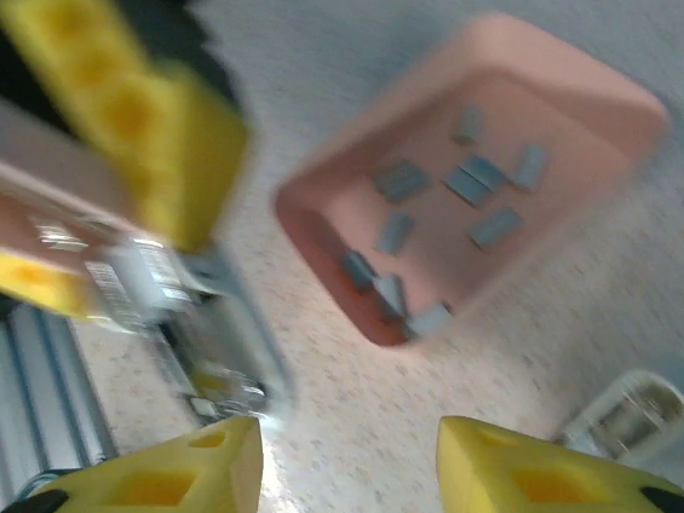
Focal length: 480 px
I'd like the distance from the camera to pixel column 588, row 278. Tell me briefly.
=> Measured from the camera, pixel column 588, row 278 is 24.3 centimetres away.
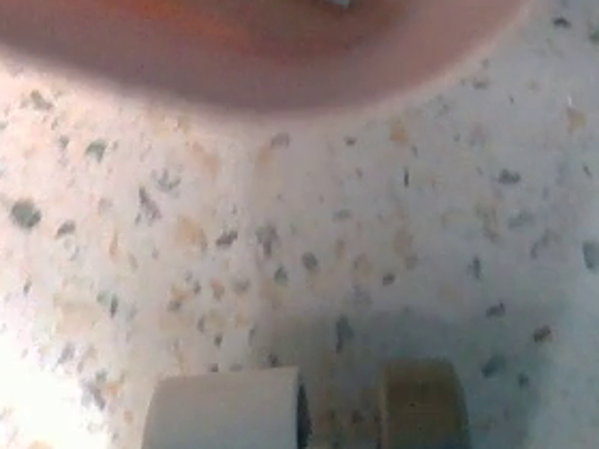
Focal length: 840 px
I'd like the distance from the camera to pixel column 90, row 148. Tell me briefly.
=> Measured from the camera, pixel column 90, row 148 is 10.3 centimetres away.
